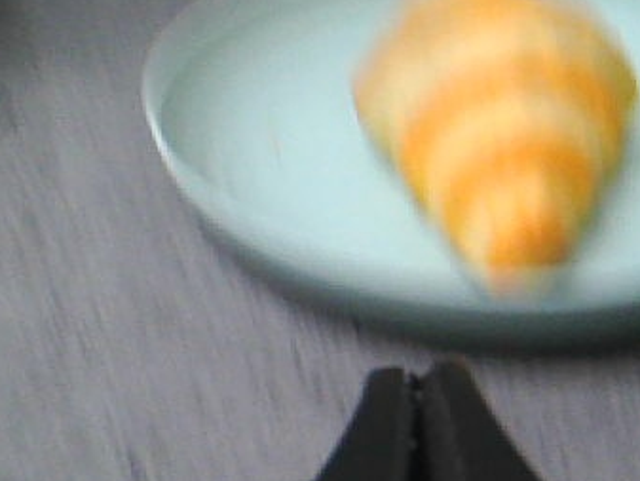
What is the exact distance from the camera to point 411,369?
0.223 meters

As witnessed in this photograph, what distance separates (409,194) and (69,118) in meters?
0.126

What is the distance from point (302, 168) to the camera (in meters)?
0.290

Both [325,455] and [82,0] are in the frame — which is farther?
[82,0]

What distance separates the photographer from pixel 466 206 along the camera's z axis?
23.4 centimetres

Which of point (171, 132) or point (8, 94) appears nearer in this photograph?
point (171, 132)

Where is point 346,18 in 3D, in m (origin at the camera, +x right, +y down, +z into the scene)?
(0.010, -0.086, 0.357)

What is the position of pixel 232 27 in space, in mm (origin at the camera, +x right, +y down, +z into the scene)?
(-31, -75, 330)

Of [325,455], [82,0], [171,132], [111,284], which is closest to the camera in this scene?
[325,455]

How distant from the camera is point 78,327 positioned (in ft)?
0.783

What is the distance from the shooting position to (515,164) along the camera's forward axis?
0.231m

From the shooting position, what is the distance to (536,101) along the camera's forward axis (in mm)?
240

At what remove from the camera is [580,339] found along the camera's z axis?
8.93 inches

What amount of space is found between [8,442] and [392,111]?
0.413ft

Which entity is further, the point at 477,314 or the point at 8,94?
the point at 8,94

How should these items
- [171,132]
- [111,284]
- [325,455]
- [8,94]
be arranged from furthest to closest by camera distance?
[8,94] > [171,132] > [111,284] > [325,455]

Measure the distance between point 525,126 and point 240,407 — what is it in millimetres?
99

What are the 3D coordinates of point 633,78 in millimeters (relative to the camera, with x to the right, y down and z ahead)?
(93, -48, 265)

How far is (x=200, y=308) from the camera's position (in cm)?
24.3

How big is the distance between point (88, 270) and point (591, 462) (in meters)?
0.139

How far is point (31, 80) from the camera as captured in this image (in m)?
0.352

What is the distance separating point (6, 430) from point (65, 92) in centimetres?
16.3

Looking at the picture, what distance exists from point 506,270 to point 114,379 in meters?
0.095
